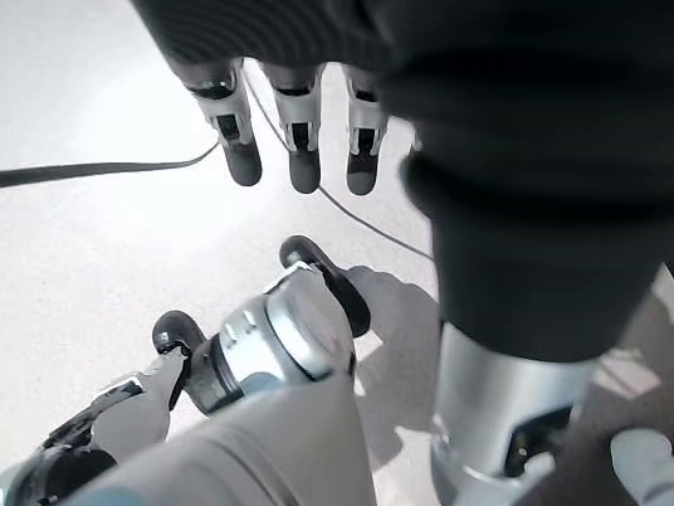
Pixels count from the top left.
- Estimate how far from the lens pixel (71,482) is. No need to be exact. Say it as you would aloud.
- Two hundred twenty-five millimetres.
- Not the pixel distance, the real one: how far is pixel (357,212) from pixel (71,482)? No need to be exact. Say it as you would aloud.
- Four hundred sixty-seven millimetres.
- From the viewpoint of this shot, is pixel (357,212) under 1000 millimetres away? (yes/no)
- Yes.
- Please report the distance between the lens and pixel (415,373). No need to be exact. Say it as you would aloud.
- Six hundred fifteen millimetres.
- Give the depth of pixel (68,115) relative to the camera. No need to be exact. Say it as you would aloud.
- Five hundred ninety-two millimetres.
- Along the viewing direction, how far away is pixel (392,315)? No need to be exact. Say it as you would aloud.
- Six hundred nine millimetres.
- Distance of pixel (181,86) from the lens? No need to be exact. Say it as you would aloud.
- Five hundred eighty-nine millimetres.
